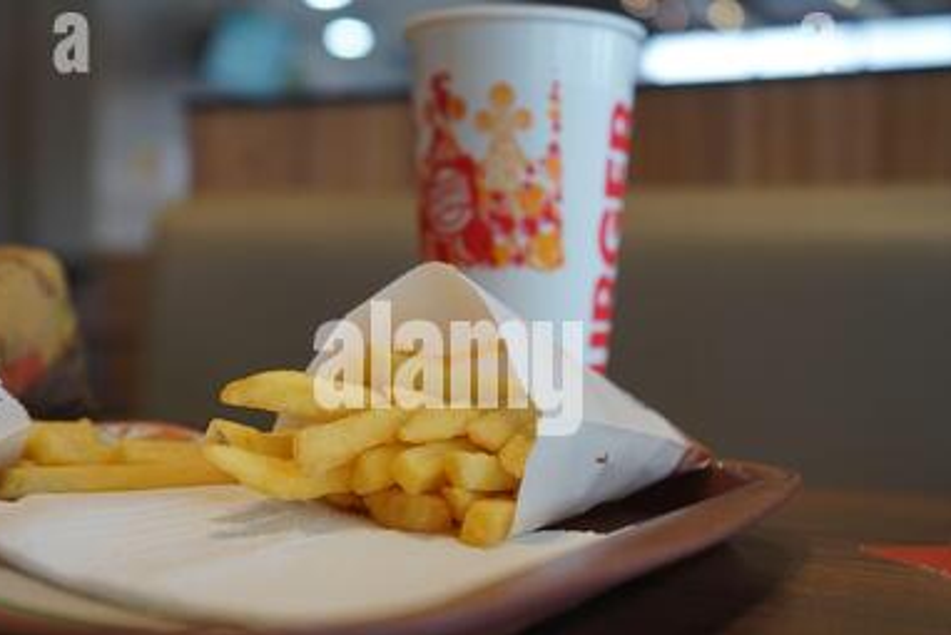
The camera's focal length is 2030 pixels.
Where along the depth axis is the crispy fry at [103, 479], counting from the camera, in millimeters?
Depth: 718 millimeters.
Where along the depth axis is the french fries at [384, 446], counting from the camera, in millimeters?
Depth: 668 millimeters.
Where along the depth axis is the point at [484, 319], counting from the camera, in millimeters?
Depth: 700 millimeters.
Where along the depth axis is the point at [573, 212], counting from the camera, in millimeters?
Depth: 884 millimeters.
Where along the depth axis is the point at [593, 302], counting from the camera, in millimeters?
Depth: 898 millimeters.
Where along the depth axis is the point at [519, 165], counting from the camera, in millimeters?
Depth: 874 millimeters.
